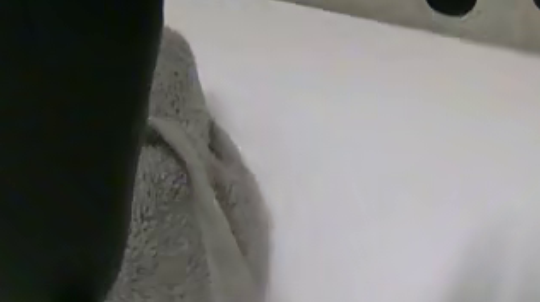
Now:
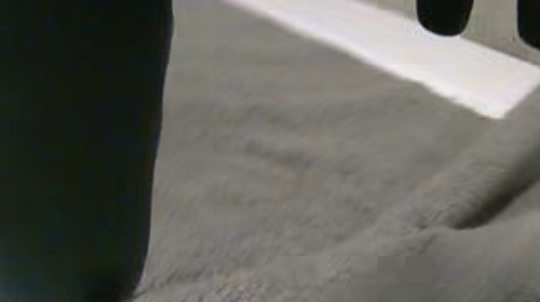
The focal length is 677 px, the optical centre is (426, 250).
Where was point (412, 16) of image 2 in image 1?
out of view
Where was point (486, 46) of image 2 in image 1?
out of view
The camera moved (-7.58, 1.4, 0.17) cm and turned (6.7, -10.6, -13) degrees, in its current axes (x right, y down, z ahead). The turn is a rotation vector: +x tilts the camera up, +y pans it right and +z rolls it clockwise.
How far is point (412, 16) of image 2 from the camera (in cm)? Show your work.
Match in image 1: out of view, so can't triangulate
Estimated depth ≈ 76.2 cm
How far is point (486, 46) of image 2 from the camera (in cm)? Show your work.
Match in image 1: out of view, so can't triangulate
Estimated depth ≈ 73.3 cm
